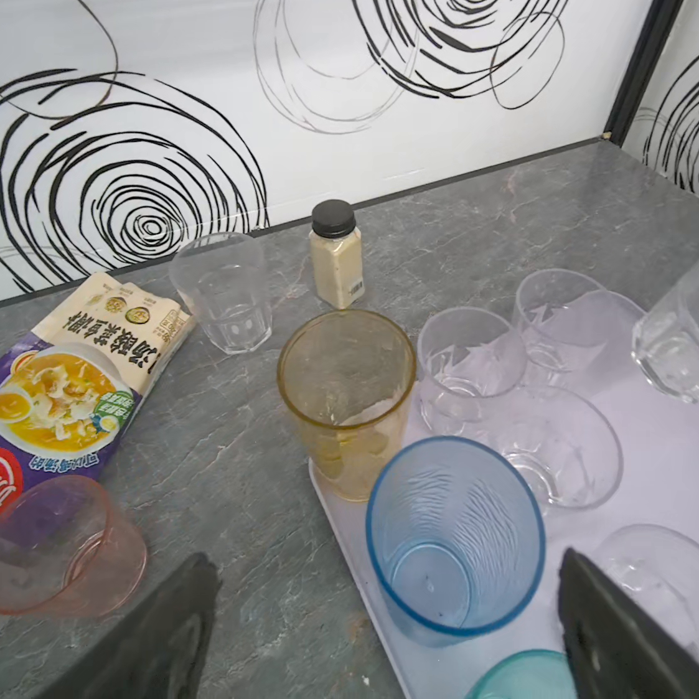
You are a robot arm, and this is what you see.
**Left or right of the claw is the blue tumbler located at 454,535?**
right

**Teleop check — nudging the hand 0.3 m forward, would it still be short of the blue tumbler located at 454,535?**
no

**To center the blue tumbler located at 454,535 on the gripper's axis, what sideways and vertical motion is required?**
right by 0.049 m, down by 0.168 m

